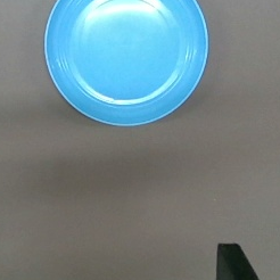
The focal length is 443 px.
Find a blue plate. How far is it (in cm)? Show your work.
Position in the image: (126, 43)
Edge pixels: (43, 44), (209, 44)
Apparent size = 209 - 43 = 166 px
Actual size: about 19.9 cm
Distance from the camera = focal length * actual size / apparent size = 443 * 19.9 / 166 = 53.1 cm
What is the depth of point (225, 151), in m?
0.58
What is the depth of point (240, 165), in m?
0.59
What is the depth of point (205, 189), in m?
0.59
